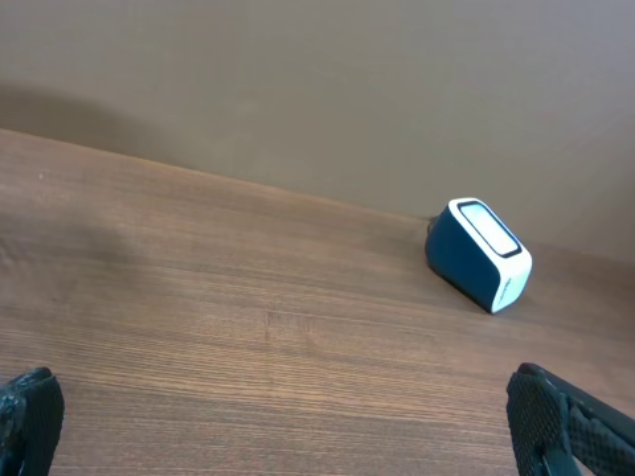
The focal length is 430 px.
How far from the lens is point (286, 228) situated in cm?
53.2

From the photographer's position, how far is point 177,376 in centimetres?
29.2

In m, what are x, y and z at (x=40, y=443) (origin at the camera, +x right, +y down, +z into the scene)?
(-0.055, 0.041, 0.081)

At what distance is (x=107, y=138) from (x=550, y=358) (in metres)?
0.597

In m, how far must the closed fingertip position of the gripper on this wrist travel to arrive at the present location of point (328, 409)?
0.236

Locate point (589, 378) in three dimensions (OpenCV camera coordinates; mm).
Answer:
(278, 145, 457)

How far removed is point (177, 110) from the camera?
21.86 inches

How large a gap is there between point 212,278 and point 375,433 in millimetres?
195

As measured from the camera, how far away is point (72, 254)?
1.187 ft

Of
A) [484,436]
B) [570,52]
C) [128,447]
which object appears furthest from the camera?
[570,52]

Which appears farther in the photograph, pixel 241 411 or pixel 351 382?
pixel 351 382

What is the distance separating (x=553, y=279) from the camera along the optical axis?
0.655m

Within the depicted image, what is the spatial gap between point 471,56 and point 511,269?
0.285 metres

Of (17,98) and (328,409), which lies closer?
(328,409)

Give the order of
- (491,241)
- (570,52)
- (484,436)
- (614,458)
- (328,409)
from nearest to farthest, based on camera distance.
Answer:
1. (614,458)
2. (328,409)
3. (484,436)
4. (491,241)
5. (570,52)

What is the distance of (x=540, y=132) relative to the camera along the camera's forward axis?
65.0 centimetres

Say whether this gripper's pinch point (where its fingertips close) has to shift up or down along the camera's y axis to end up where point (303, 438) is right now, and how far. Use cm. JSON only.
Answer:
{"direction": "down", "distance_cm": 9.9}

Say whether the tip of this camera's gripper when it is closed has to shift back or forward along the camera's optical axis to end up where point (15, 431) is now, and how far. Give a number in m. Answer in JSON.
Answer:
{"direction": "back", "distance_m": 0.022}

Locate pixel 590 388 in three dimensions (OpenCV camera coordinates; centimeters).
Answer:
(27.1, 15.0, 44.4)

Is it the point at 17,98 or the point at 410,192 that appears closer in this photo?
the point at 17,98

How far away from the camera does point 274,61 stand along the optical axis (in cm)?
54.0

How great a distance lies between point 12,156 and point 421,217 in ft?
1.869

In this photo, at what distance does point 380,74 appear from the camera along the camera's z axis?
1.868ft

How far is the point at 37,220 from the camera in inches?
15.24

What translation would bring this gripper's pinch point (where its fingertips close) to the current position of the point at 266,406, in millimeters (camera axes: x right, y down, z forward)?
(-28, 83, 201)

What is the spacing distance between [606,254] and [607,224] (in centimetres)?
7.0

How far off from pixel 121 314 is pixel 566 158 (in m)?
0.666
